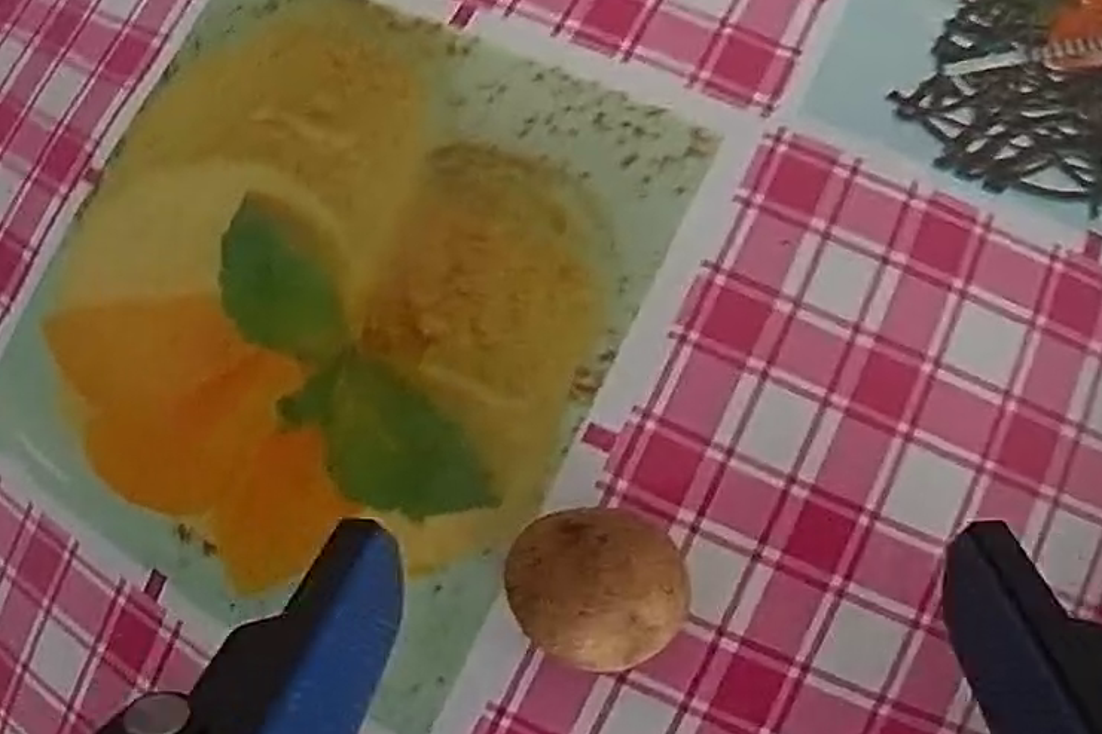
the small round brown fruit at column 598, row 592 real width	0.025 metres
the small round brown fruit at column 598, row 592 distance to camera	0.112 metres
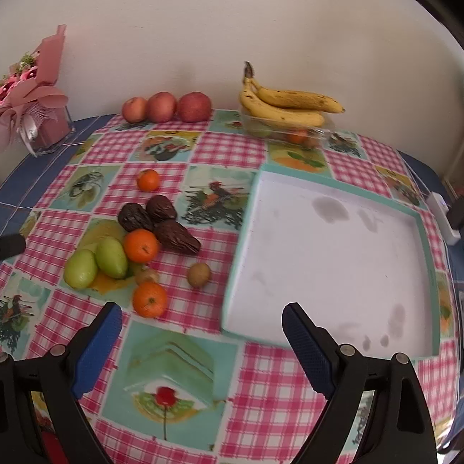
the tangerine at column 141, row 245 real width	0.037 metres
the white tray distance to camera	0.230 metres
